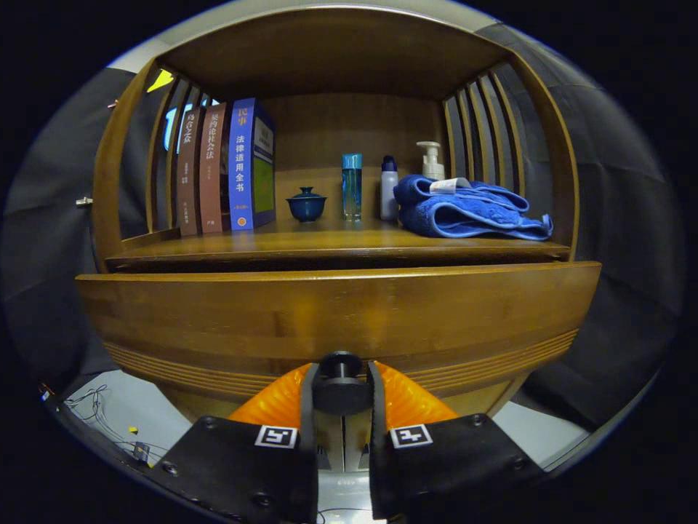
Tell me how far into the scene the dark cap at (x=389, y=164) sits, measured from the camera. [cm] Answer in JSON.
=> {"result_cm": 44.1}
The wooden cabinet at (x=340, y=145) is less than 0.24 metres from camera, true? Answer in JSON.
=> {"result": false}
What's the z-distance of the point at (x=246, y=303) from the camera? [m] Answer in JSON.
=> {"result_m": 0.134}
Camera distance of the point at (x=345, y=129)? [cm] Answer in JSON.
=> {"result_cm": 49.1}
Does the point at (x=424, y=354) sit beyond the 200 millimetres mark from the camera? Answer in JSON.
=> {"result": false}
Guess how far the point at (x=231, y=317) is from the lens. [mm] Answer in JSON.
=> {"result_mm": 136}
